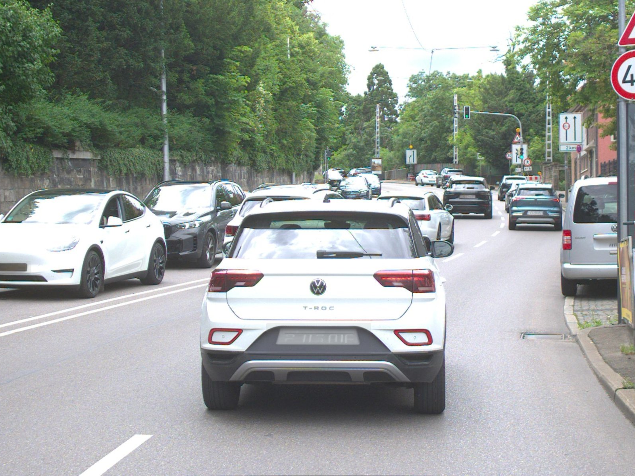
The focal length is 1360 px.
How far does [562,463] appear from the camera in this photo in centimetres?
825

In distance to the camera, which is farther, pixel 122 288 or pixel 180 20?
pixel 180 20

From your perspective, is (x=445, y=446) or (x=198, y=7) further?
(x=198, y=7)

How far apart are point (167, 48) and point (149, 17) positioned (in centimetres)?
208

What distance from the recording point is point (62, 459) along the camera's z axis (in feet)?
26.8

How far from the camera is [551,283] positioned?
77.9ft

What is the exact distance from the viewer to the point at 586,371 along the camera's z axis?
41.6ft

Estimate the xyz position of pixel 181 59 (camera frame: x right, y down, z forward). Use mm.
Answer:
(-4465, -5821, 44668)

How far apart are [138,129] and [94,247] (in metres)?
21.4

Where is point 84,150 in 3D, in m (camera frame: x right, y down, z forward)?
(-6.37, -2.38, 37.13)

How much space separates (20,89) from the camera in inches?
1320

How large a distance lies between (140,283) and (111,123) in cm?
1665

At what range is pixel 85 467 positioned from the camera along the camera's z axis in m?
7.99

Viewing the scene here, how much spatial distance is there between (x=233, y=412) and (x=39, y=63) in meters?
24.4

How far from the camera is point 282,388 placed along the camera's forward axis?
344 inches

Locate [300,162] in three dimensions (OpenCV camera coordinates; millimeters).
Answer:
(-876, -3883, 70321)

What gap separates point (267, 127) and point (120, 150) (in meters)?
18.3

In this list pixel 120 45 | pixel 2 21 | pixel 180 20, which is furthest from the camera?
pixel 180 20

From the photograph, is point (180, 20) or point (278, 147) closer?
point (180, 20)

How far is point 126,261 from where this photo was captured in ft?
68.9

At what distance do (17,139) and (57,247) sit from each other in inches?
530

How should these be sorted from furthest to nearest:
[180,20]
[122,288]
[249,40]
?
[249,40], [180,20], [122,288]

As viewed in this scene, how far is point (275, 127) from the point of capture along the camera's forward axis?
2348 inches
